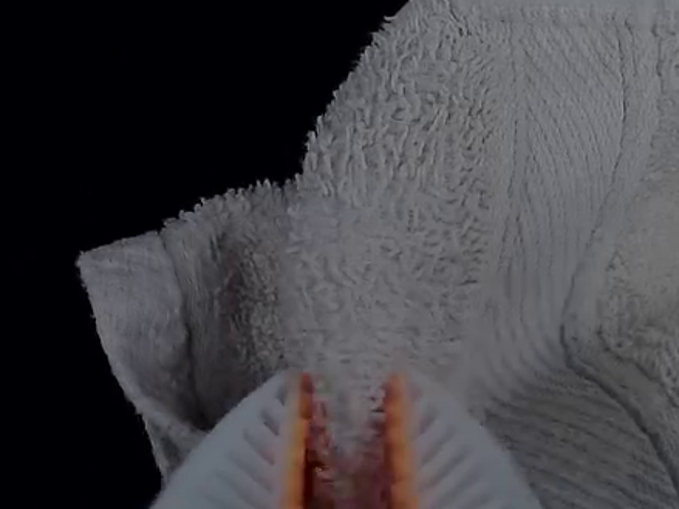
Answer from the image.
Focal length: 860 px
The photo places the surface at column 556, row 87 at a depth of 156 millimetres.
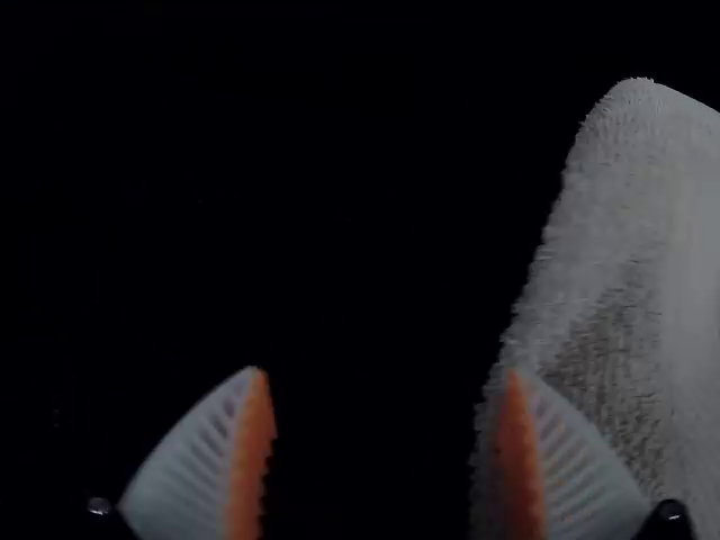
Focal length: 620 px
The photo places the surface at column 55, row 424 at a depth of 128 millimetres.
